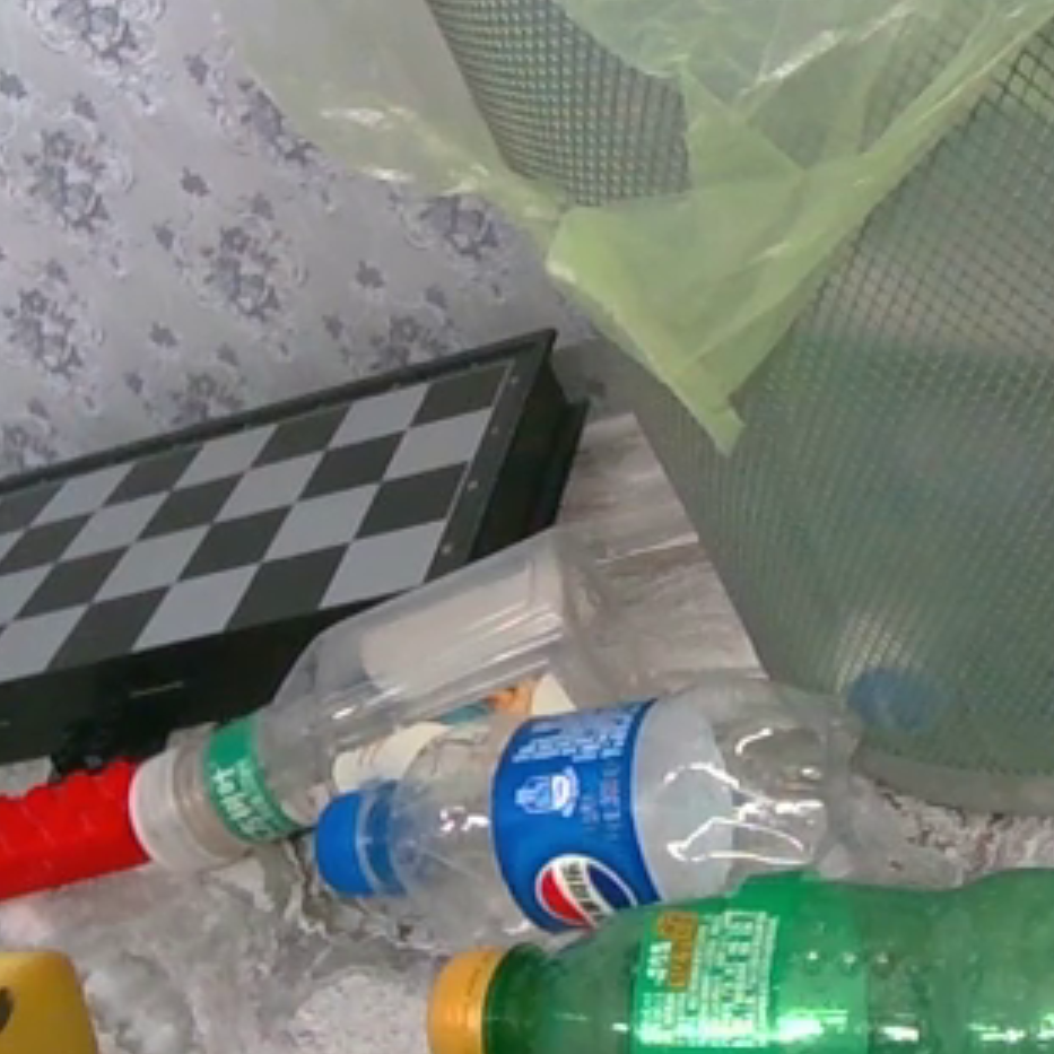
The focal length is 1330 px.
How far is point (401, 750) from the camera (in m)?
0.39
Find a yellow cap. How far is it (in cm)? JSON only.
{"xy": [462, 1018], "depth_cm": 29.5}
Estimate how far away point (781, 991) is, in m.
0.25
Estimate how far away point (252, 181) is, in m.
0.60
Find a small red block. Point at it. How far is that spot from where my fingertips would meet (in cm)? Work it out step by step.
Where the fingertips would meet: at (744, 1007), depth ≈ 9.3 cm
Small red block: at (49, 838), depth ≈ 44.4 cm
Ahead = object depth − fingertip depth = 44.4 − 9.3 = 35.1 cm
Right of the fingertips ≈ -23.1 cm
Down from the fingertips ≈ 7.7 cm
Total distance = √(ahead² + right² + down²) = √(35.1² + (-23.1)² + 7.7²) = 42.7 cm
